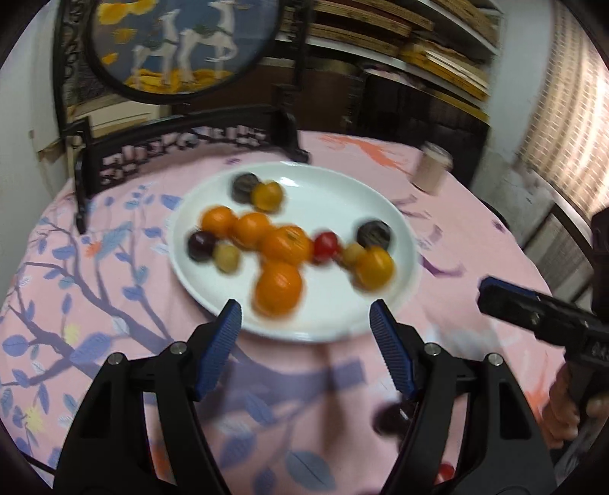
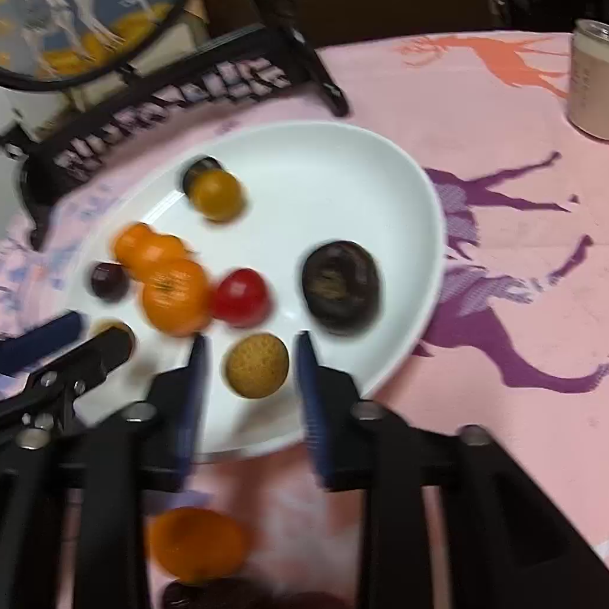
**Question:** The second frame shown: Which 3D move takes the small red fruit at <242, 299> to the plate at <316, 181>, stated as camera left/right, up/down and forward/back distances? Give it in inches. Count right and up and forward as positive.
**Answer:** [+2, +3, +3]

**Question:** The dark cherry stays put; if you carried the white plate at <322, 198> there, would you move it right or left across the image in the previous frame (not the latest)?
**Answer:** left

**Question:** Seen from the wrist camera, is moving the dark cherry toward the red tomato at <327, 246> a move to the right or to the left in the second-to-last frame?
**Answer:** right

